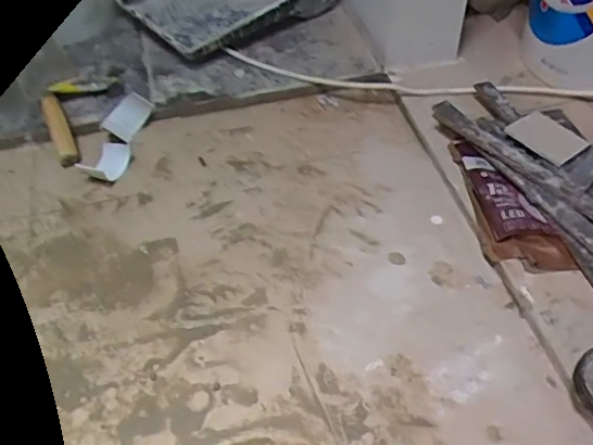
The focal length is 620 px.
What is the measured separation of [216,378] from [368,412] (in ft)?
0.576

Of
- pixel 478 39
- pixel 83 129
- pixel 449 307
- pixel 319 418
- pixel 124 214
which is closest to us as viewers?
pixel 319 418

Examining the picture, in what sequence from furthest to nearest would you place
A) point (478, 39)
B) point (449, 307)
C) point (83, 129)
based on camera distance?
point (478, 39) → point (83, 129) → point (449, 307)

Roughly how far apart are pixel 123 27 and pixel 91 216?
1.280 ft

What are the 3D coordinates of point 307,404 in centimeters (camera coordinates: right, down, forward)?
(1.3, 20.1, 68.2)

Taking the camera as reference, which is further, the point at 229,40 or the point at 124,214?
the point at 229,40

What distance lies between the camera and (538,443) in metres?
0.643

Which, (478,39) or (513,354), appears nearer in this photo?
(513,354)

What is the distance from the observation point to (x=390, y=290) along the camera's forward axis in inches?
30.43

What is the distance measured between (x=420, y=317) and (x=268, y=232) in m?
0.230

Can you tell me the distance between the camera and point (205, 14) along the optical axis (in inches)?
42.08

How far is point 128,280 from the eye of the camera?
79.9cm

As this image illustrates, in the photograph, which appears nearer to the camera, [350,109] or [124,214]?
[124,214]

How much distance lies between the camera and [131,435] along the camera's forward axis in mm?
667

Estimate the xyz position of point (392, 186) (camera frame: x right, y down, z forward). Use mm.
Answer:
(139, -52, 889)

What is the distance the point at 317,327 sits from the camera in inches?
29.14

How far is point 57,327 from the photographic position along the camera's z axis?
76.0 cm

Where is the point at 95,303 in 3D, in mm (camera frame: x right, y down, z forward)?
(-255, 102, 780)

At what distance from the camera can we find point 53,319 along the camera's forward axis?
76.7 cm

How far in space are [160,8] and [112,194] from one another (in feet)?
1.285

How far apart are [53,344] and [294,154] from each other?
424 mm

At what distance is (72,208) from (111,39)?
1.159 feet

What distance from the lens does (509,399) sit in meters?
0.677
